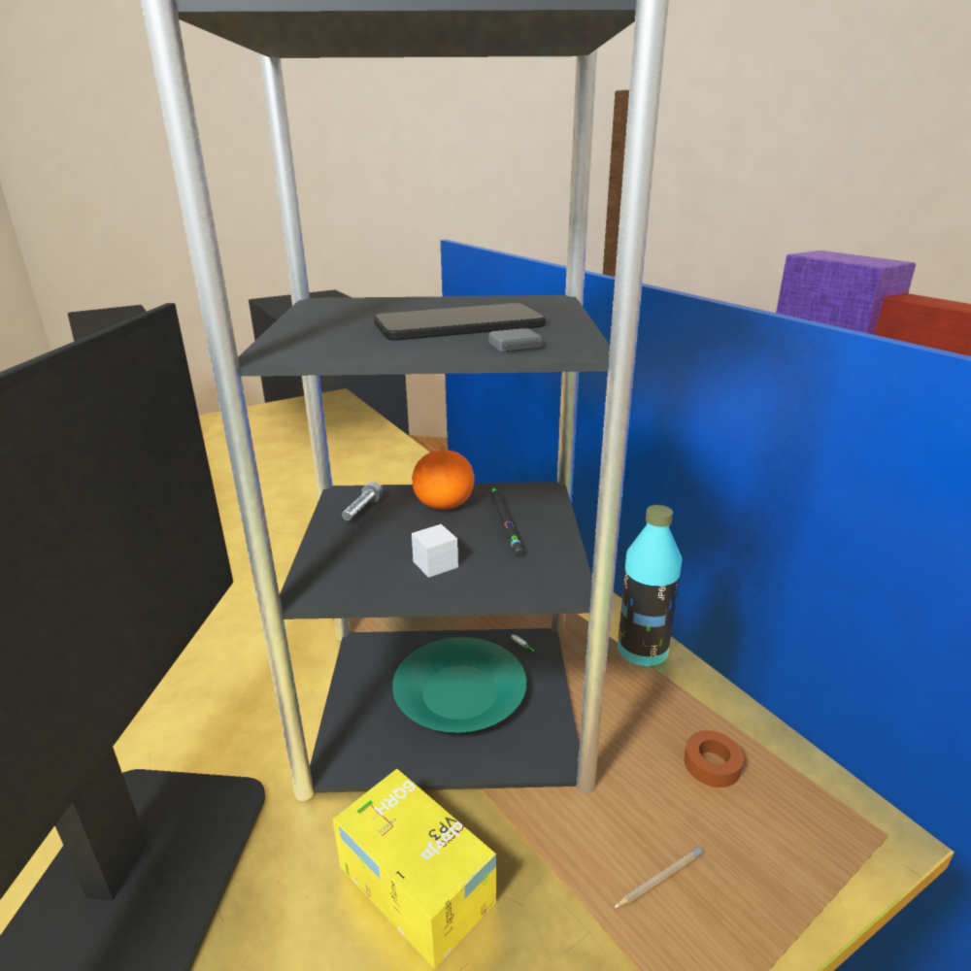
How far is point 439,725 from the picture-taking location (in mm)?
750

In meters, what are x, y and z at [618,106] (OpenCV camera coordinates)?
(0.497, -1.421, 2.547)

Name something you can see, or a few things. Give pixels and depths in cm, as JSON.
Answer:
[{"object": "box", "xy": [417, 864], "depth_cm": 56.1}, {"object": "block", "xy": [435, 551], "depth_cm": 63.8}]

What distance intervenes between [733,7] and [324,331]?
279.7cm

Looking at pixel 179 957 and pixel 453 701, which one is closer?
pixel 179 957

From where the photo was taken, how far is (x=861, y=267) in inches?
70.29

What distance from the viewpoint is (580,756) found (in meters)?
0.682

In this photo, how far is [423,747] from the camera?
0.745m

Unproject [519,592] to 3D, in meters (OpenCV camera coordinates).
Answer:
(0.032, 0.098, 0.623)

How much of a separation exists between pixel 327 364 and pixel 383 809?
0.394m

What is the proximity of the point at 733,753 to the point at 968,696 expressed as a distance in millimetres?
427

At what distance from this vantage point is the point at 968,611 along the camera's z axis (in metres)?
0.882

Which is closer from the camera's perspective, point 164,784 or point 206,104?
point 164,784

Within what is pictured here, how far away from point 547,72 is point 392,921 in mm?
3014

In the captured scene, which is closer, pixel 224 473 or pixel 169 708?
pixel 169 708

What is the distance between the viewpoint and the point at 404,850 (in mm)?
573

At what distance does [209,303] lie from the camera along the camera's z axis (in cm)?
46.7

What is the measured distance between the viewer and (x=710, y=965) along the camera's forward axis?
0.552m
